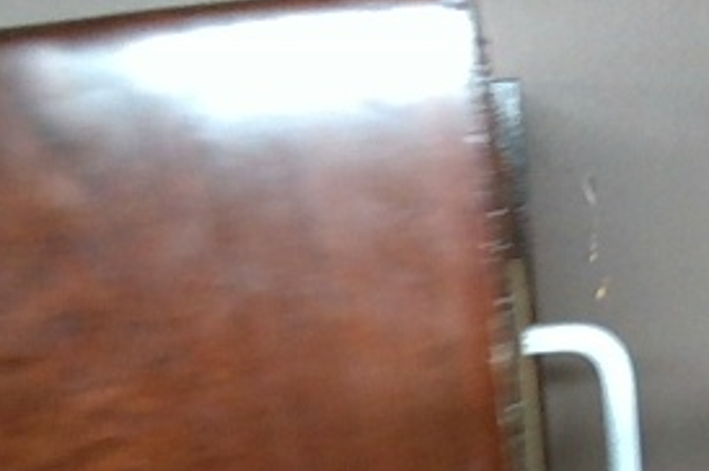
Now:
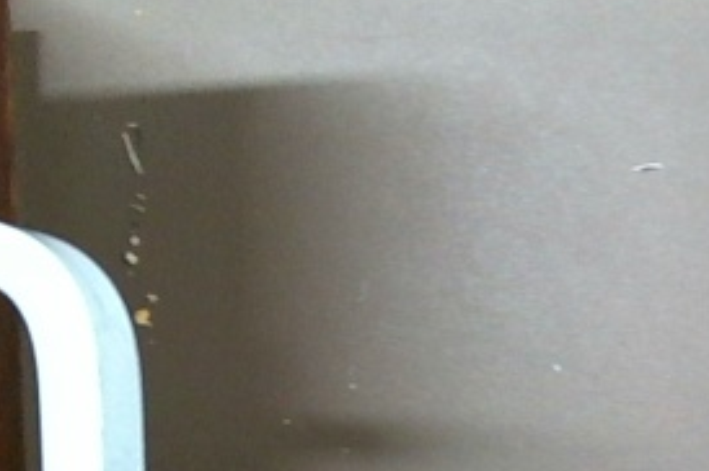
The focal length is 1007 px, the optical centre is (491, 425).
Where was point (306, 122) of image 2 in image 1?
[701, 168]
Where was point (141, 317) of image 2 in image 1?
[601, 292]
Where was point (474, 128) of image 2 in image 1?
out of view
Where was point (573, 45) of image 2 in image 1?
out of view
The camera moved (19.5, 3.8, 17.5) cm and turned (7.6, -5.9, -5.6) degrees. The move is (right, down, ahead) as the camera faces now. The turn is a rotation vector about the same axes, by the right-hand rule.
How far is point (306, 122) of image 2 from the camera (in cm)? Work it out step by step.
Match in image 1: (701, 168)
Lens distortion: small
Without the rotation = (701, 168) rotated by (-7.6, 5.9, 5.6) degrees = (824, 328)
Parallax in x = 824 - 306 = 518 px
Pixels from centre = 824 - 491 = 333 px
Depth = (focal length · move right - pixels from centre · move ahead) / parallax = (1007 · 19.5 - 333 · 17.5) / 518 = (19636.5 - 5827.5) / 518 = 13809 / 518 = 26.7 cm
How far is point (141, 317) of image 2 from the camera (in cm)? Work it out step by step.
Match in image 1: (601, 292)
Lens distortion: small
Without the rotation = (601, 292) rotated by (-7.6, 5.9, 5.6) degrees = (712, 442)
Parallax in x = 712 - 141 = 571 px
Pixels from centre = 712 - 491 = 221 px
Depth = (focal length · move right - pixels from centre · move ahead) / parallax = (1007 · 19.5 - 221 · 17.5) / 571 = (19636.5 - 3867.5) / 571 = 15769 / 571 = 27.6 cm
